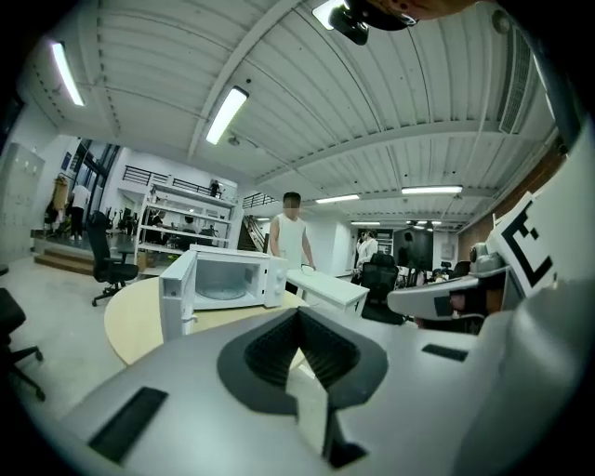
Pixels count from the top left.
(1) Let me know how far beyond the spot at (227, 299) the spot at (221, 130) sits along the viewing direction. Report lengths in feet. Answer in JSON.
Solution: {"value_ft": 3.3}
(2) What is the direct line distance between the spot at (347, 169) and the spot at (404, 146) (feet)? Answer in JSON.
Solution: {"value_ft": 4.3}
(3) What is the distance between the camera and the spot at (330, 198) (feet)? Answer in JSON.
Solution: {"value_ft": 11.7}
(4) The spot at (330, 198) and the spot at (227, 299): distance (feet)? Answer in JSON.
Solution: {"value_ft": 11.5}
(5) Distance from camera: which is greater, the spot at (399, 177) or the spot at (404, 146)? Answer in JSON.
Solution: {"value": "spot at (399, 177)"}
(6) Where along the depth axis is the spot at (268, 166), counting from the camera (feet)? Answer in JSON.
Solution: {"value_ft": 10.5}
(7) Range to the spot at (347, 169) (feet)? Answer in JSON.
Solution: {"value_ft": 9.4}
